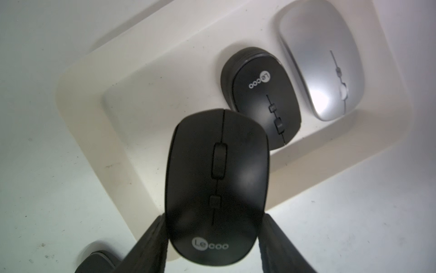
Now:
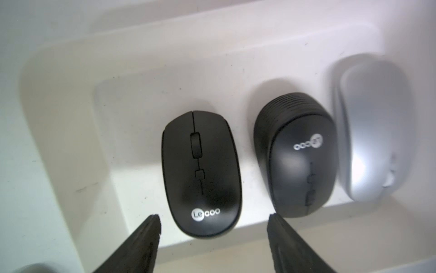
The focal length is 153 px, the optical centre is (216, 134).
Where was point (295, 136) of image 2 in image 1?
[247, 78]
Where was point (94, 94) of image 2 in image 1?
[103, 101]
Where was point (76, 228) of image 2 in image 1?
[112, 192]
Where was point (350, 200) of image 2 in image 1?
[323, 123]
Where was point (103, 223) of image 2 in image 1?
[130, 190]
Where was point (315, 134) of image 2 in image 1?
[262, 71]
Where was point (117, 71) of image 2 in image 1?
[114, 79]
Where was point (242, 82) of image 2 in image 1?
[205, 56]
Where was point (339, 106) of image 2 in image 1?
[284, 48]
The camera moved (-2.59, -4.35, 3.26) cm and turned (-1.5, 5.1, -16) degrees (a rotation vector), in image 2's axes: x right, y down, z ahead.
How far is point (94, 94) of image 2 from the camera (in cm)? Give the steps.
In image 1: (103, 101)
Lens distortion: small
Corrected for the turn = (103, 101) rotated by (1.5, -5.1, 16) degrees = (95, 60)
Parallax in y = 60 - 94 = -34 px
Pixels from centre = 60 - 134 = -74 px
Depth = (focal length * move down - pixels from centre * move ahead) / parallax = (153 * (-4.35) - (-74) * 3.26) / (-34) = (-665.55 - (-241.24)) / (-34) = -424.31 / (-34) = 12.5 cm
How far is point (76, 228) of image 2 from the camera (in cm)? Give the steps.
In image 1: (112, 192)
Lens distortion: small, but non-square pixels can throw off triangulation
Depth by eye: about 10.4 cm
